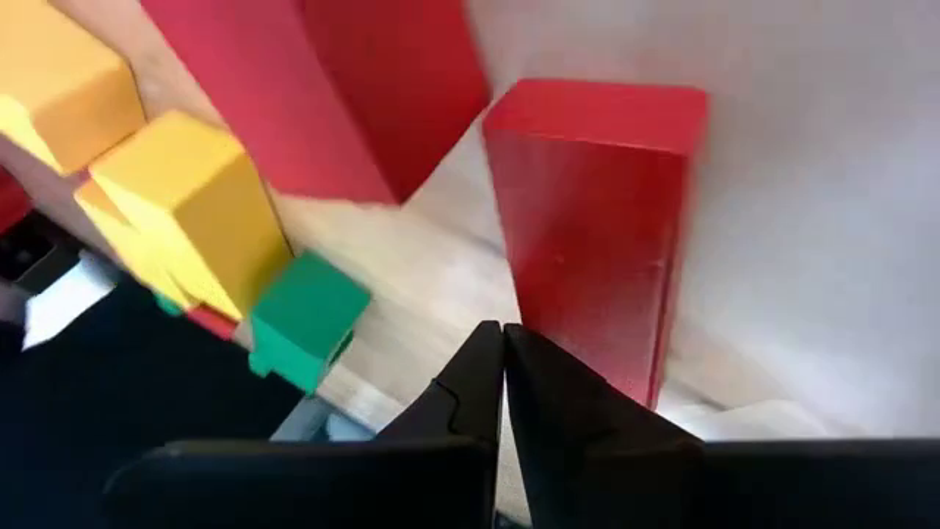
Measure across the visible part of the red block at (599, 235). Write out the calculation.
Actual size ≈ 2.9 cm
Opposite edges: (501, 219), (677, 249)
Size in the image = √((677 - 501)² + (249 - 219)²) = 179 px
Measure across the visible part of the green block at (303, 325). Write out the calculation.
Actual size ≈ 3.4 cm
Opposite edges: (260, 296), (341, 351)
Size in the image = √((341 - 260)² + (351 - 296)²) = 98 px
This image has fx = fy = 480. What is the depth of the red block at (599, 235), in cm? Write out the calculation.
Distance = focal length × actual size / size in the image = 480 × 2.9 / 179 = 7.8 cm
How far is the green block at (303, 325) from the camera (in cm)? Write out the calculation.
Distance = focal length × actual size / size in the image = 480 × 3.4 / 98 = 16.7 cm
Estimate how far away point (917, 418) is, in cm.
9.0
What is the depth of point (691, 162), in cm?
6.1
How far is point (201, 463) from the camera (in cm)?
3.4
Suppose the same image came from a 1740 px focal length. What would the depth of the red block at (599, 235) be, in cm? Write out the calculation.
Distance = focal length × actual size / size in the image = 1740 × 2.9 / 179 = 28.2 cm
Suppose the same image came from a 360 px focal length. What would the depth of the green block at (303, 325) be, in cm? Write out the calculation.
Distance = focal length × actual size / size in the image = 360 × 3.4 / 98 = 12.5 cm
